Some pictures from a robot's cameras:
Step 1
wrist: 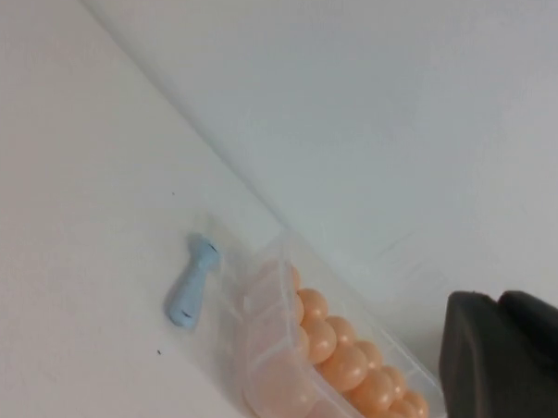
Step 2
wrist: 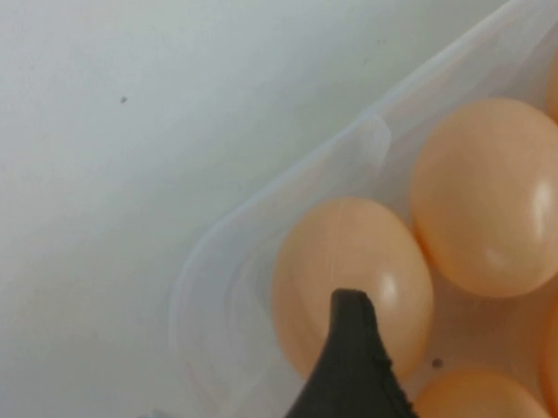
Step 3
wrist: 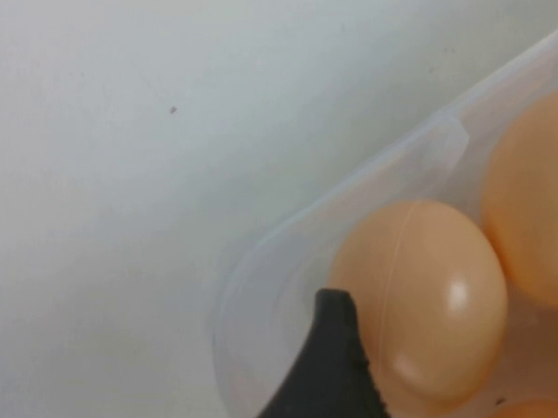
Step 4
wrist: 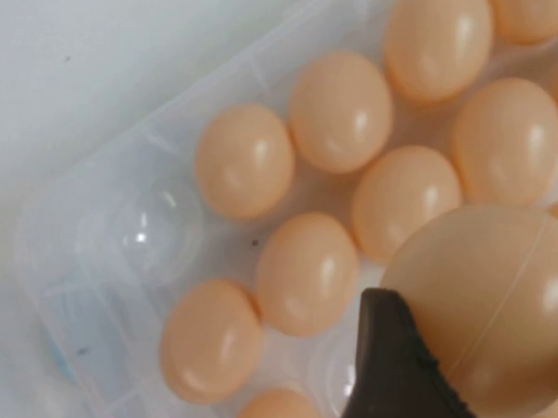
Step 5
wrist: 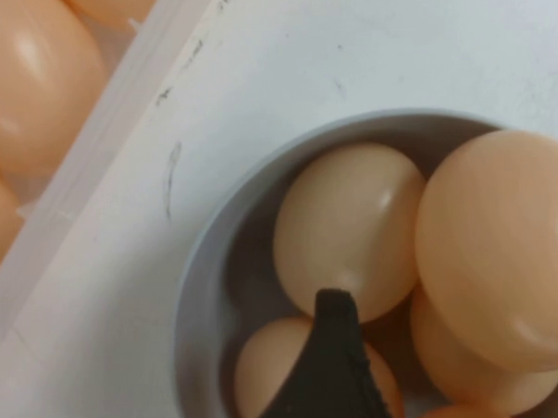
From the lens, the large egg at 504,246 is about 4.5 in away.
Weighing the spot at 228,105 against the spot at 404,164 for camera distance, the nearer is the spot at 404,164.
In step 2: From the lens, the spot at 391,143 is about 7.8 in away.
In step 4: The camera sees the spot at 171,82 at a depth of 11.6 in.
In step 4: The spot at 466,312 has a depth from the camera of 4.4 in.
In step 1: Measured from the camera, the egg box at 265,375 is 15.7 in away.
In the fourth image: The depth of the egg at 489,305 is 4.4 in.
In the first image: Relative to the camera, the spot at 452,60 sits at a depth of 28.3 in.
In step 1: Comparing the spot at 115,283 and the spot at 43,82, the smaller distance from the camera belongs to the spot at 115,283.
